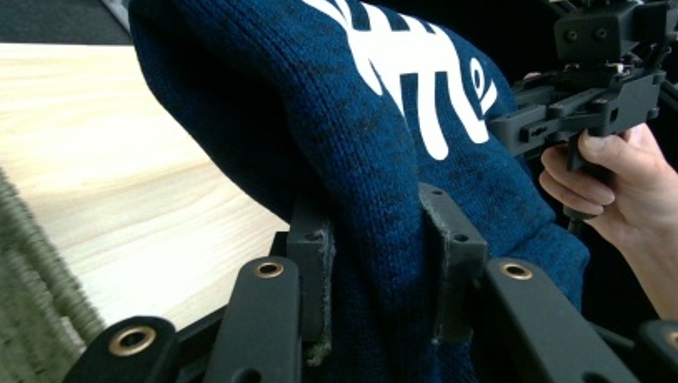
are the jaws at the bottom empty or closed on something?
closed on fabric
camera to the spot at (550, 253) longer than camera to the blue knit at (352, 132)? (Y/N)
Y
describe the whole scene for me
A black gripper is pinching a dark blue knit item with a white printed design. On the right, a person's hand holds another black device next to the fabric. A pale wood-grain surface and a fuzzy green textile are visible on the left.
The spot at (625, 54) and the blue knit at (352, 132): distance?
A string stretched from the spot at (625, 54) to the blue knit at (352, 132) would measure 251 millimetres.
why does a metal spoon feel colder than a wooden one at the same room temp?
Metal conducts heat away from your skin faster than wood does.
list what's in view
blue knit fabric with white print, black gripper jaws, a hand holding a black device, pale wood surface, green textile
